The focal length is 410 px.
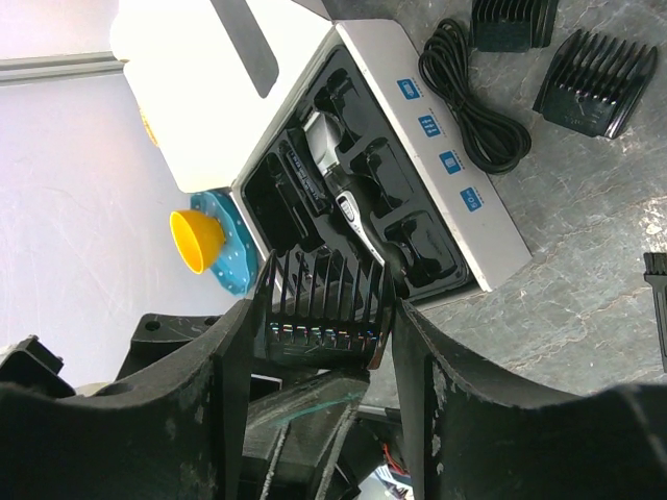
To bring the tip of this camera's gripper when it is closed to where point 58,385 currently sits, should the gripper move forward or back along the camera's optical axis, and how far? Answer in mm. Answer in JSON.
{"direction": "forward", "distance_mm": 51}

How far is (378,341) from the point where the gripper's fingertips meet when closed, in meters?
0.050

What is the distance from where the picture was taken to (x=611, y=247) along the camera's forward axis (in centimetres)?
25.1

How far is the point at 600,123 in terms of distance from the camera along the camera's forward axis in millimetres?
223

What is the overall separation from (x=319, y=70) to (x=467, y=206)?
155 millimetres

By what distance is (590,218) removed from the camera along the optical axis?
0.254 metres

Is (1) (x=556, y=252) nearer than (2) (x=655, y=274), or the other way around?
(2) (x=655, y=274)

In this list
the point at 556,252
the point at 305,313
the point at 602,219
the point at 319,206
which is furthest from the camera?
the point at 319,206

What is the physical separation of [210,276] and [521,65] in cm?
66.8

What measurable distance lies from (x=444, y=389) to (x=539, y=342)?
287 millimetres

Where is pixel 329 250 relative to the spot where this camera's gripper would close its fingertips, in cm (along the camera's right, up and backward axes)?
(0.0, 2.1, -24.9)

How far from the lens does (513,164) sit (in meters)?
0.255

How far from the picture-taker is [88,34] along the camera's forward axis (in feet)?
2.326

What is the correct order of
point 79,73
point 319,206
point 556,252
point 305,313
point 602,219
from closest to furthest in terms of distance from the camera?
point 305,313 → point 602,219 → point 556,252 → point 319,206 → point 79,73

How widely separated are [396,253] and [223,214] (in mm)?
400

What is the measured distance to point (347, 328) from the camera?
0.139 metres

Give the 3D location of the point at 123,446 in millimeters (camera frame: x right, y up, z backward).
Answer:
(-16, -15, -31)

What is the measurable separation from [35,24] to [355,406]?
0.799 metres

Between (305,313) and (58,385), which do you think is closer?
(305,313)

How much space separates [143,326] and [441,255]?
0.657 feet

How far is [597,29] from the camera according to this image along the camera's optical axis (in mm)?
217

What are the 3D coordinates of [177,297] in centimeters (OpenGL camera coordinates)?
(-28.5, -8.6, -75.4)

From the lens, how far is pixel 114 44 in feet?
1.536

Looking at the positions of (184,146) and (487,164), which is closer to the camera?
(487,164)

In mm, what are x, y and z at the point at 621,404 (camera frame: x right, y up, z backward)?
(24, -13, -33)

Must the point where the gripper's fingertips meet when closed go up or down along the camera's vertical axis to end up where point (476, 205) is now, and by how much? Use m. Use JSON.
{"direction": "up", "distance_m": 0.051}

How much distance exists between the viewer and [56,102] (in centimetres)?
72.3
